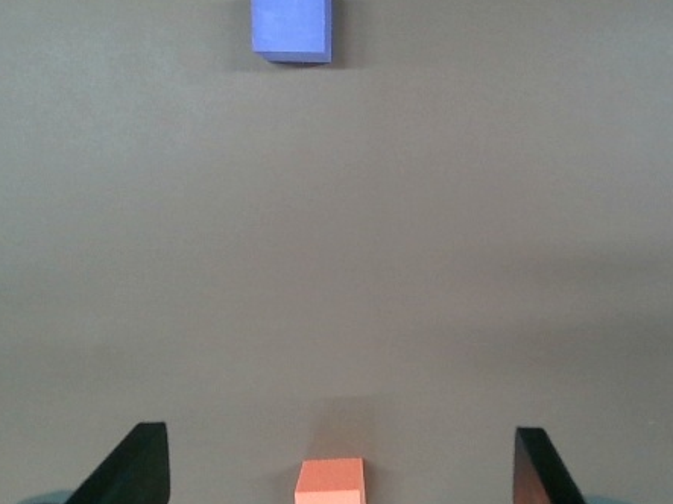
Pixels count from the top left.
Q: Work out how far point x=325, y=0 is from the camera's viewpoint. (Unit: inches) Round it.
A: approx. 19 in
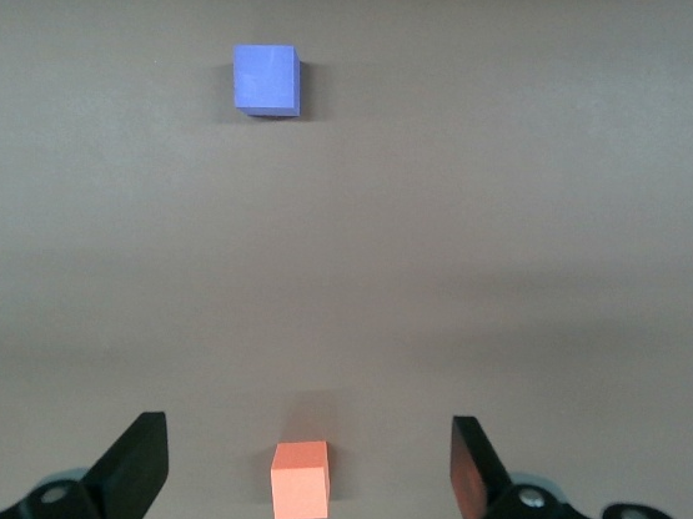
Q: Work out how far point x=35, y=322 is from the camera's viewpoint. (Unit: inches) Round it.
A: approx. 22 in
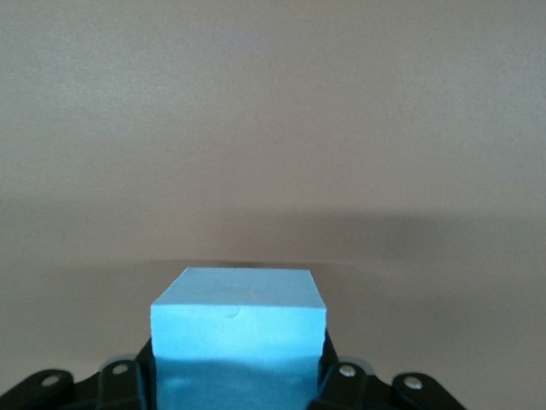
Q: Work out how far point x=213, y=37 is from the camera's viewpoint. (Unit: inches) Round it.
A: approx. 8 in
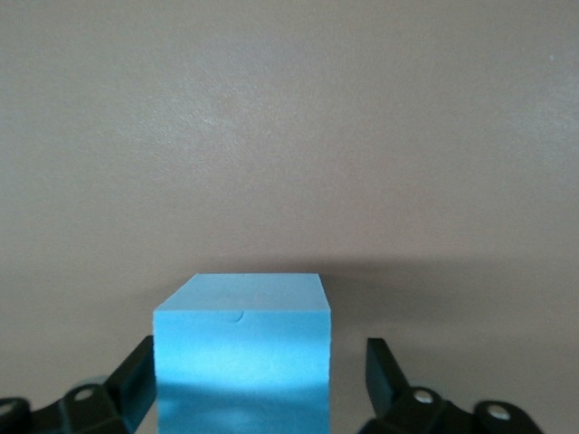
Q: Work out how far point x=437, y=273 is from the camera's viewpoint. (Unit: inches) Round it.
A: approx. 7 in
